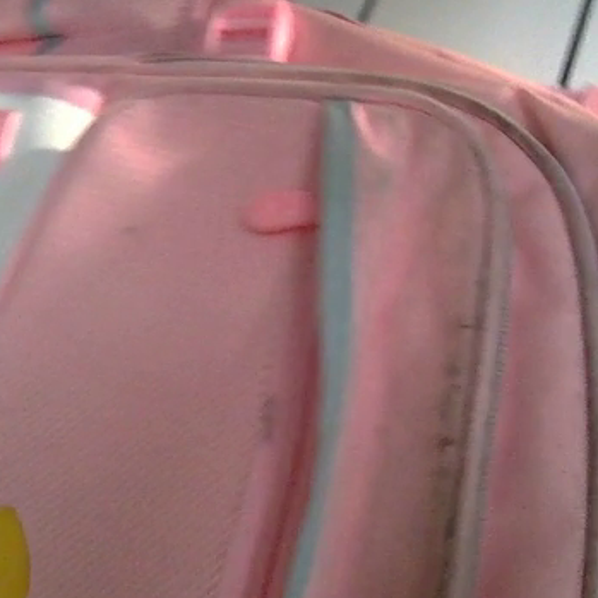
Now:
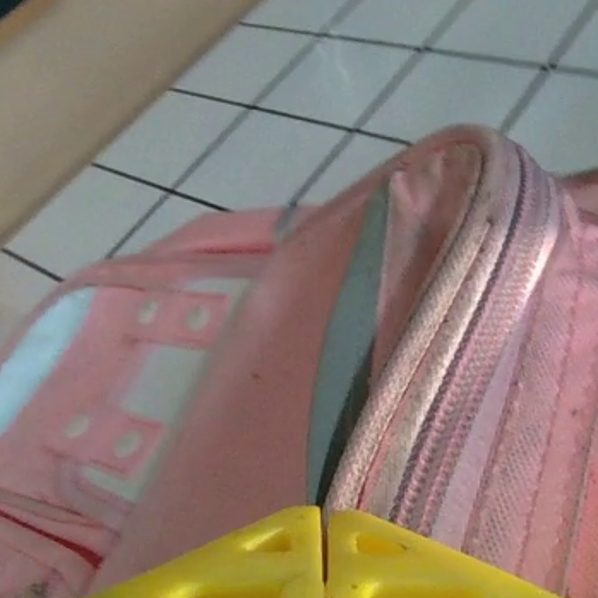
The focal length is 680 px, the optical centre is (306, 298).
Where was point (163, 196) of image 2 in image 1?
out of view
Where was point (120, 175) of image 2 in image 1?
out of view
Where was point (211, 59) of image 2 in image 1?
out of view
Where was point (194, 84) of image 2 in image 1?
out of view
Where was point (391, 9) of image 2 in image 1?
out of view
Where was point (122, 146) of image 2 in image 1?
out of view
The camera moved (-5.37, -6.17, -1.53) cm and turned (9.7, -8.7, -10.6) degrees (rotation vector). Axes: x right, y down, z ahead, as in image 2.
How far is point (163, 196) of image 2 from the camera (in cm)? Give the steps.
In image 1: out of view, so can't triangulate
Estimated depth ≈ 50.1 cm
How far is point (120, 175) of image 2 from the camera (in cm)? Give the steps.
In image 1: out of view, so can't triangulate
Estimated depth ≈ 53.2 cm
